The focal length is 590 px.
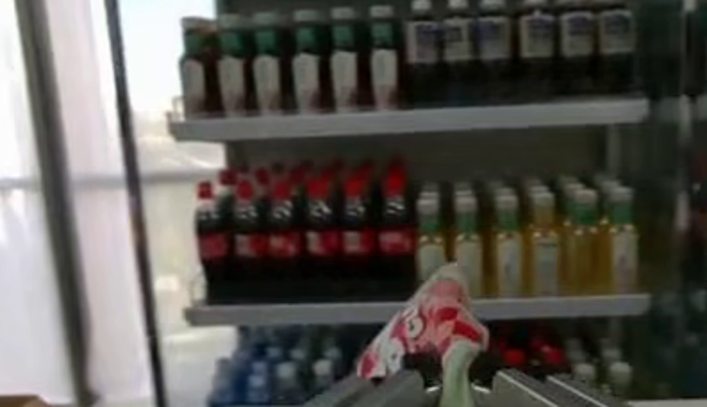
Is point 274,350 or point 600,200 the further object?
point 274,350

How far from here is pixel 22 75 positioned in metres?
1.881

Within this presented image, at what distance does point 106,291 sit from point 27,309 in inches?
11.20

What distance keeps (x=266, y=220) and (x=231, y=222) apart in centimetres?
7.1

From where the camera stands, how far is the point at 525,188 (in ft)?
3.808

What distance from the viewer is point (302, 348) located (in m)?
1.264

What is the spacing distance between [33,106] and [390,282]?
1317 mm

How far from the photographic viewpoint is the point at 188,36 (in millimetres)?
1149

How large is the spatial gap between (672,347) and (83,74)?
1730 millimetres

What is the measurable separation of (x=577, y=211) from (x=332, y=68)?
530 millimetres

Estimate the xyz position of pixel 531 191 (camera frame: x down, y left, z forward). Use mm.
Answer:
(-22, -346, 1113)

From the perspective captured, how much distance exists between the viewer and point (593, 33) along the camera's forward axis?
1.049 meters

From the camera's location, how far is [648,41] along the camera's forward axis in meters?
1.014

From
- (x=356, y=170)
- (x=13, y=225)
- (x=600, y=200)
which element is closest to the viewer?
(x=600, y=200)

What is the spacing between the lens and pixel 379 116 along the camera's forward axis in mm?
1084

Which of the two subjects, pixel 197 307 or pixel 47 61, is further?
pixel 47 61

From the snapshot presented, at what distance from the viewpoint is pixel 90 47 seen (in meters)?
1.819

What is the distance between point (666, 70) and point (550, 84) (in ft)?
0.664

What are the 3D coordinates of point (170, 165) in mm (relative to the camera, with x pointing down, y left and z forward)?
(-113, 541, 1835)

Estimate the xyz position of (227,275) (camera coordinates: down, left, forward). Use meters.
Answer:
(0.142, 0.242, 1.182)

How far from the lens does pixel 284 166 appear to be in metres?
1.371

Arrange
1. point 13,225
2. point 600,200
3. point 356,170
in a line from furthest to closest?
point 13,225 > point 356,170 > point 600,200
